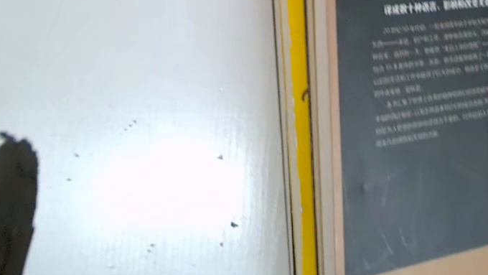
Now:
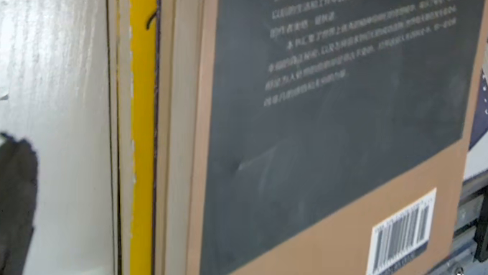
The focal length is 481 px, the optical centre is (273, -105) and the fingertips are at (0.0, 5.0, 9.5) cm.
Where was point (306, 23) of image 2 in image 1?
[399, 90]
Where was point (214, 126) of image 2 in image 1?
[344, 151]
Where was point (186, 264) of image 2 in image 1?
[335, 255]
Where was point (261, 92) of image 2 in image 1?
[373, 135]
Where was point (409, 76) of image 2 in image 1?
out of view
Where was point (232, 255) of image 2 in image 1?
[370, 262]
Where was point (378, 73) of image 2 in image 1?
[468, 141]
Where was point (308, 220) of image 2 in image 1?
[429, 253]
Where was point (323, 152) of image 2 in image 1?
[432, 197]
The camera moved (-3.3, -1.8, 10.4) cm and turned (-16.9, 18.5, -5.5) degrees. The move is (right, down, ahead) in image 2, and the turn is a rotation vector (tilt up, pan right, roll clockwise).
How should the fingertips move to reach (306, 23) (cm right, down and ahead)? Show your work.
Same point in image 1: (399, 90)
Lens distortion: small, but non-square pixels can throw off triangulation
Depth by eye ≈ 15.1 cm
Right of the camera ≈ 1.0 cm
Down from the camera ≈ 3.7 cm
Offset = (right, down, depth) − fingertips = (1.0, 3.7, 15.1) − (0.0, 5.0, 9.5) = (1.0, -1.3, 5.6) cm
Would closing now pinch that exact spot? no
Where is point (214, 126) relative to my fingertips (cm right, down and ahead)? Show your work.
Same point in image 1: (344, 151)
Lens distortion: small, but non-square pixels can throw off triangulation
Depth by eye ≈ 13.8 cm
Right of the camera ≈ -1.7 cm
Down from the camera ≈ 6.2 cm
Offset = (right, down, depth) − fingertips = (-1.7, 6.2, 13.8) − (0.0, 5.0, 9.5) = (-1.7, 1.2, 4.3) cm
Would closing now pinch that exact spot? no
